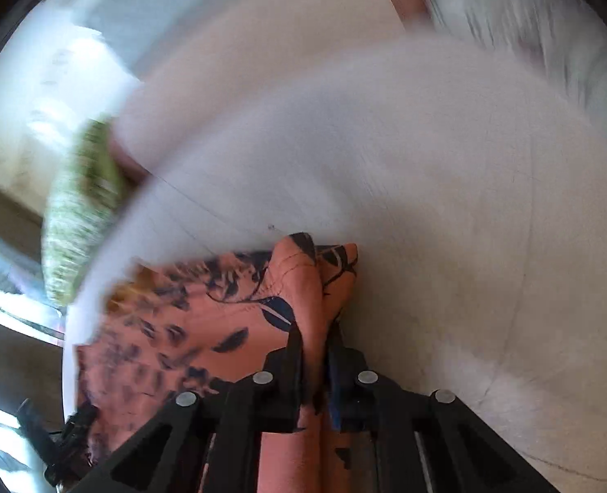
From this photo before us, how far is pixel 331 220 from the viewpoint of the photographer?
18.4 centimetres

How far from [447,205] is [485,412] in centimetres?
12.6

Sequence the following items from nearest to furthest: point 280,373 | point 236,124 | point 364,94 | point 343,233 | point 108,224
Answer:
point 280,373 → point 343,233 → point 364,94 → point 236,124 → point 108,224

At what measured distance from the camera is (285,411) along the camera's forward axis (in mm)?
71

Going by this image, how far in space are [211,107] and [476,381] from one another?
1.722 feet

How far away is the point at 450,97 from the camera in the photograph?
0.594 feet

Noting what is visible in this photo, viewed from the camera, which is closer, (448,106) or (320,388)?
(320,388)

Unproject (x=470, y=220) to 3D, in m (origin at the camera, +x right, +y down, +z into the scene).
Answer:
(0.103, -0.018, 0.130)

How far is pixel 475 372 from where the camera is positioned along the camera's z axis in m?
0.095

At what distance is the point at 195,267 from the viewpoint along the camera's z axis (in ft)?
0.744

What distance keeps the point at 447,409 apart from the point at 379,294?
3.42 inches

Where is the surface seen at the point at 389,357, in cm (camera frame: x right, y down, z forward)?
(4.7, 6.0, 12.3)

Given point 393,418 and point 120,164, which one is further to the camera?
point 120,164

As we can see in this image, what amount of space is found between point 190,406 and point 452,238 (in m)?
0.155

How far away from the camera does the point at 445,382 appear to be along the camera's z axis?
0.101m

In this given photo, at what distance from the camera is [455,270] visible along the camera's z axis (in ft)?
0.408

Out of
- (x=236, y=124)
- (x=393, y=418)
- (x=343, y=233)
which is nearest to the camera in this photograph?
(x=393, y=418)

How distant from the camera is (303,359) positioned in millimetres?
98

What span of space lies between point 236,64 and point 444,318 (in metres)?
0.477

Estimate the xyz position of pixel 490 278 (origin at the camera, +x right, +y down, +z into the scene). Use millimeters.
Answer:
(103, 17, 111)

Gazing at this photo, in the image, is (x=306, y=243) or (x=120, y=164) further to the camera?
(x=120, y=164)

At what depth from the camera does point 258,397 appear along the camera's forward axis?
0.236 ft

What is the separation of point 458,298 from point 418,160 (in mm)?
106
